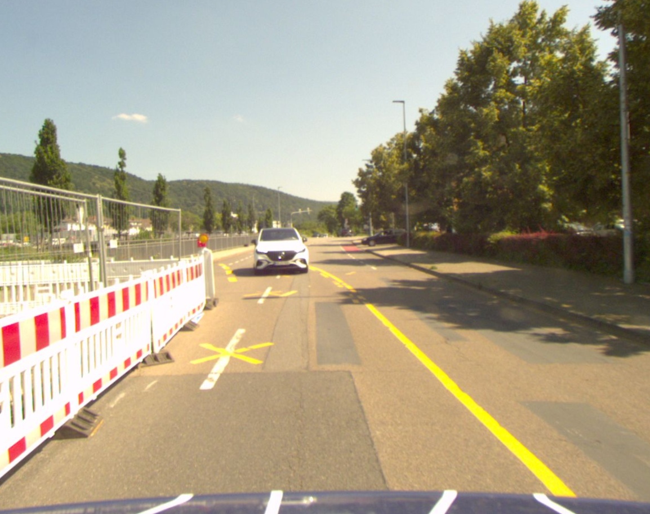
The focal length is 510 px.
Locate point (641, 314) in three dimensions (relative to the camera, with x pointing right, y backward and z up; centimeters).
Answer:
(539, -947, -96)

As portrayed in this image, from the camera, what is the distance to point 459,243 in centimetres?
2469

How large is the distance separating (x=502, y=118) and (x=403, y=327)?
1728 centimetres

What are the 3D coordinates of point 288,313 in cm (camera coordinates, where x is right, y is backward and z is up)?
(-80, -1025, -111)

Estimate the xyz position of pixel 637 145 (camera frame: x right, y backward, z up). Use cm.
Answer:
(671, -1177, 246)

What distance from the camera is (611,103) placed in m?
12.5

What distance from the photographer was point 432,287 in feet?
48.1

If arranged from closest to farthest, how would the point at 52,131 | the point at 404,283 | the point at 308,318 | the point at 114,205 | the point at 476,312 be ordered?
1. the point at 308,318
2. the point at 476,312
3. the point at 404,283
4. the point at 52,131
5. the point at 114,205

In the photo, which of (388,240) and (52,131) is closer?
(52,131)

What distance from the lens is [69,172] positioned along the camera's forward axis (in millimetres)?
19249

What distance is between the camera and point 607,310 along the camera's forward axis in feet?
32.4

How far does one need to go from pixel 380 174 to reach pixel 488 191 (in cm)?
3201

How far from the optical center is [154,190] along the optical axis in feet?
108

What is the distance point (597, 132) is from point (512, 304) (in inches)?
195

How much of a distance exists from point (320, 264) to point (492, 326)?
1523 centimetres

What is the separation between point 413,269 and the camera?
20.6 metres

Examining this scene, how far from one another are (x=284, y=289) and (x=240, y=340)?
6377 millimetres

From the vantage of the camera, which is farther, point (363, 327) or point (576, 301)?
point (576, 301)

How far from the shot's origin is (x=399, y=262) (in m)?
23.6

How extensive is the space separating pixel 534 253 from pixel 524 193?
16.1 ft

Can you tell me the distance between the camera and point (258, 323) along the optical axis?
9290 millimetres

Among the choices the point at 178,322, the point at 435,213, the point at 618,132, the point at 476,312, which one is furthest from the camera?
the point at 435,213
